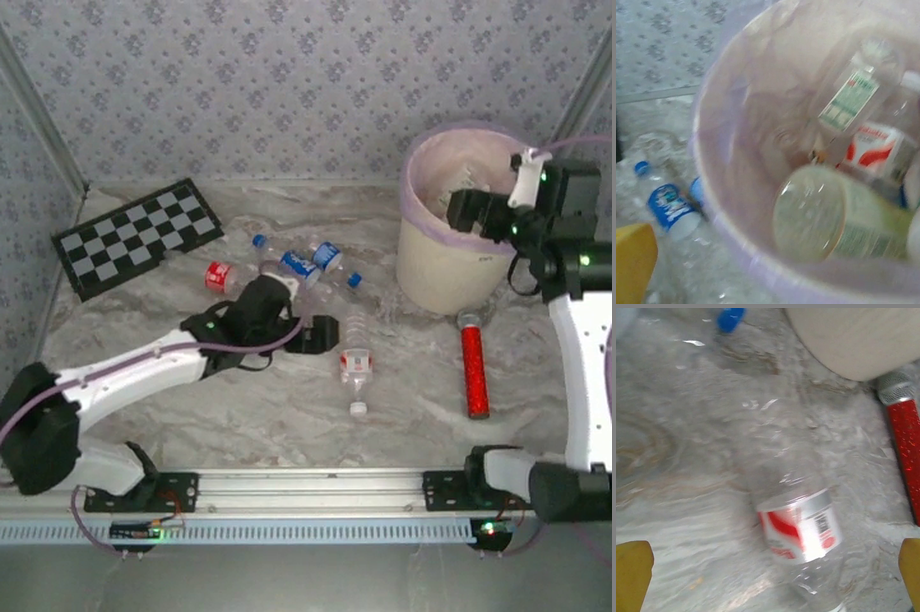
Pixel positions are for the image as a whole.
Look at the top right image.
To grasp the bin seen at (761, 113), the jaws have to slide left.
The bin seen at (761, 113) lies at roughly 28.6 cm from the camera.
